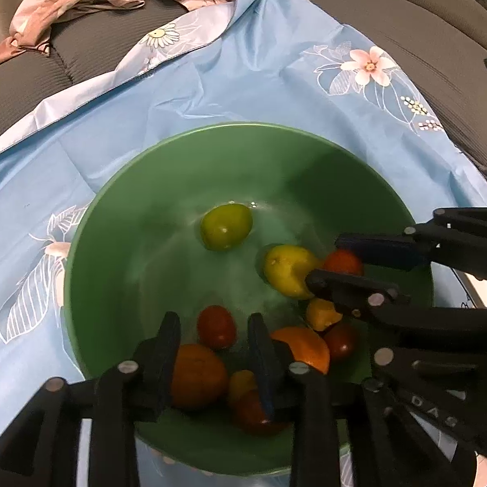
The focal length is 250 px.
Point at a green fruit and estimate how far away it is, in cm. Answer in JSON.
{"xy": [226, 225], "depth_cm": 18.2}
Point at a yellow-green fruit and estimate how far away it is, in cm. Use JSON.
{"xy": [287, 264], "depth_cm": 16.0}
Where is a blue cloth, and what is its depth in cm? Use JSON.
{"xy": [276, 46], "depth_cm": 36.7}
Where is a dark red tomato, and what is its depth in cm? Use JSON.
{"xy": [217, 328], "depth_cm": 15.9}
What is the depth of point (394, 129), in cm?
29.2
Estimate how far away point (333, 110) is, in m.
0.293
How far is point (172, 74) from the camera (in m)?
0.306
